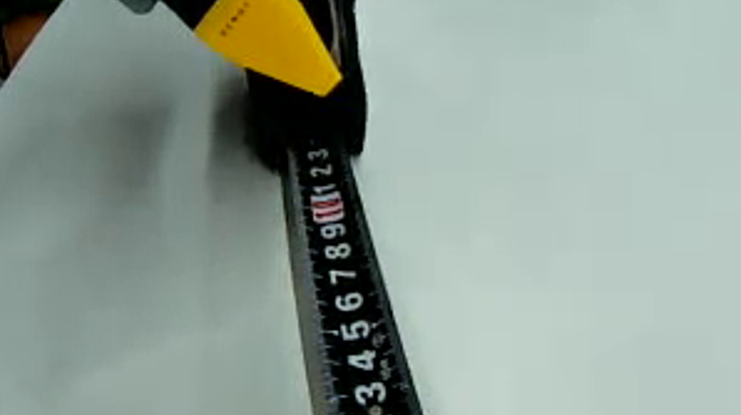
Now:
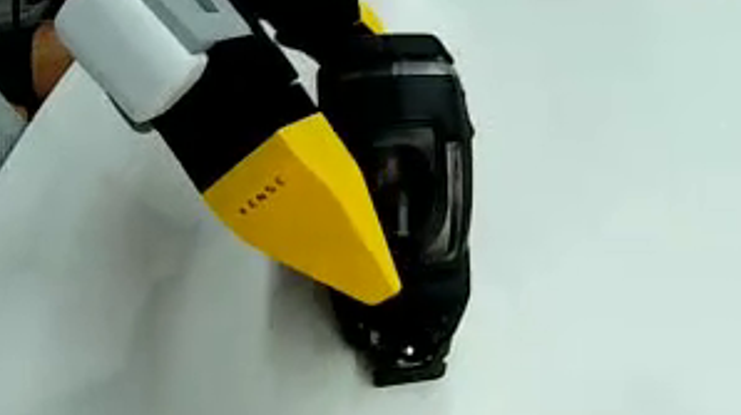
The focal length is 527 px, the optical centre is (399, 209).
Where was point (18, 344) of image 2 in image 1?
[0, 237]
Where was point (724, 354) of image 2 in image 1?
[619, 172]
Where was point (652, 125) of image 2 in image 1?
[552, 10]
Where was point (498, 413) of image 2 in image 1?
[398, 222]
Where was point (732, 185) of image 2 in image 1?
[630, 49]
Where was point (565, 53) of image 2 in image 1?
out of view
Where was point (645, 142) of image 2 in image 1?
[543, 23]
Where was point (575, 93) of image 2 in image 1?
out of view
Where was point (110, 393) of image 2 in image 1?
[75, 253]
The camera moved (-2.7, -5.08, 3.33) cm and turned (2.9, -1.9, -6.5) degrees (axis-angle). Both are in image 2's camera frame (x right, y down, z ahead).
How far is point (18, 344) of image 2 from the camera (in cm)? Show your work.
In image 1: (0, 237)
Lens distortion: too large to triangulate
Depth: about 16.2 cm
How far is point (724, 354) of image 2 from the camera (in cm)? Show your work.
In image 1: (619, 172)
Lens distortion: too large to triangulate
Depth: about 17.3 cm
